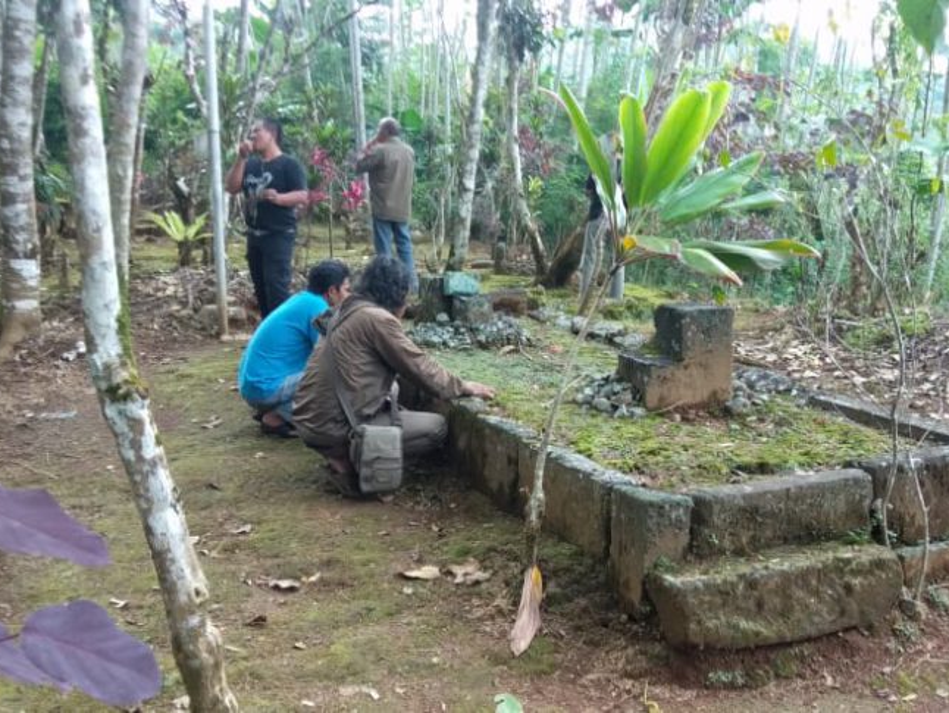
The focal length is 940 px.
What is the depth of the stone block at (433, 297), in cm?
673.4
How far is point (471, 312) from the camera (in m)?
6.605
